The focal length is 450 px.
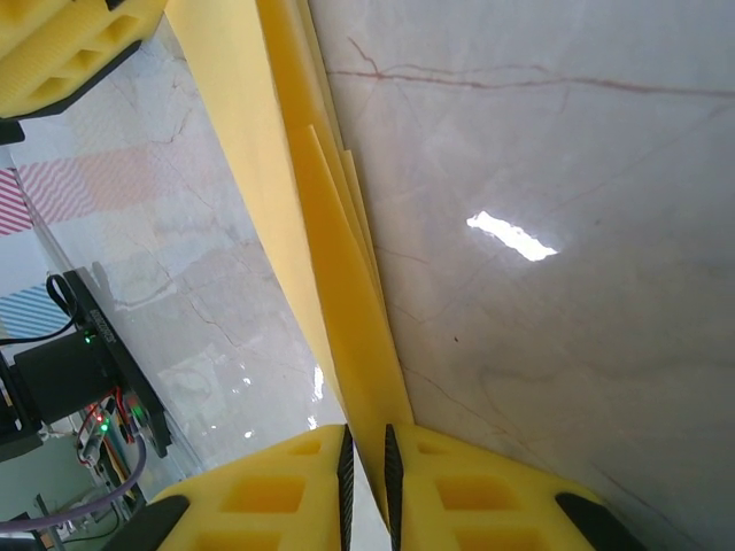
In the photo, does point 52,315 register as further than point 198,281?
Yes

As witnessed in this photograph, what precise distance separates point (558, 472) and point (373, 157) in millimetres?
56

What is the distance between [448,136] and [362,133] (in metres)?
0.017

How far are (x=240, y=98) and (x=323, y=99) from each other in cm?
2.5

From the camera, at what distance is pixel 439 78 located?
58 mm

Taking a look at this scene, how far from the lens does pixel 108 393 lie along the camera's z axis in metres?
0.370

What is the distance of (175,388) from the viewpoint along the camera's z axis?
26.1 centimetres

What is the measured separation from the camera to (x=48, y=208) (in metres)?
0.402

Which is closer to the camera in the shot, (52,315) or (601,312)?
(601,312)

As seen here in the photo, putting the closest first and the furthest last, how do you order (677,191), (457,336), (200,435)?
(677,191), (457,336), (200,435)

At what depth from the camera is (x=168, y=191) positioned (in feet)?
0.491

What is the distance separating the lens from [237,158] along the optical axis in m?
0.101

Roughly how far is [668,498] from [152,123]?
153 mm

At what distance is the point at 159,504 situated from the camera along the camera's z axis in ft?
0.201

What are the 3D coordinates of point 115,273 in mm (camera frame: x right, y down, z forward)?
(-150, -2, 273)

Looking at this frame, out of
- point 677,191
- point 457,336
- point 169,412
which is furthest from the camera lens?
point 169,412

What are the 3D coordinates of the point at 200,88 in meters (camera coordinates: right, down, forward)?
(-0.038, -0.044, 0.104)

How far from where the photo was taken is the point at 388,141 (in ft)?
0.225

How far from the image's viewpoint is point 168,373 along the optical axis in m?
0.260

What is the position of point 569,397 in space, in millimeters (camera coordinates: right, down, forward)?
(28, 16, 60)

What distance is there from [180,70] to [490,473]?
0.113m

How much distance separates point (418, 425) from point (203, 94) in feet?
0.286

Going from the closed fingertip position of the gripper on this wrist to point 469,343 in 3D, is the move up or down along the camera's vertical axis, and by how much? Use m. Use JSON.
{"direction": "up", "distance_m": 0.025}

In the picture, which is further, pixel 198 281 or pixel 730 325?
pixel 198 281

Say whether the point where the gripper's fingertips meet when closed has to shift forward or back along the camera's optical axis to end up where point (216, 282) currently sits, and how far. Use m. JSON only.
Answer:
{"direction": "forward", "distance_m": 0.054}

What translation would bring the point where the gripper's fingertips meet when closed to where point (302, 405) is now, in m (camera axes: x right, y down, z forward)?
(-0.019, 0.002, 0.037)

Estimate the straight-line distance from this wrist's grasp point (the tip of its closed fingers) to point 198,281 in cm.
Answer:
9.6
